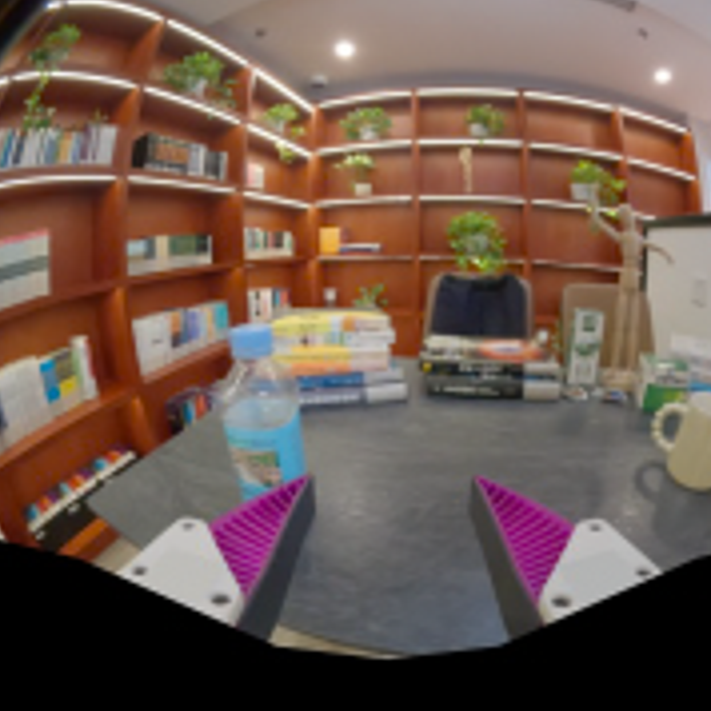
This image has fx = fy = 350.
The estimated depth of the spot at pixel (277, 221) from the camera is 2.6 m.
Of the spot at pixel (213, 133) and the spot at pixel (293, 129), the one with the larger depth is the spot at pixel (293, 129).
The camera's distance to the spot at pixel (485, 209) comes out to 2.3 m.
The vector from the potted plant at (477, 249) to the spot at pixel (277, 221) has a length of 1.5 m.
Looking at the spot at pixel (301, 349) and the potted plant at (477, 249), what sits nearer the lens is the spot at pixel (301, 349).
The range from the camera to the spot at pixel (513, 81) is 1.8 m.
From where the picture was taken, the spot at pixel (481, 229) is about 2.1 m away.
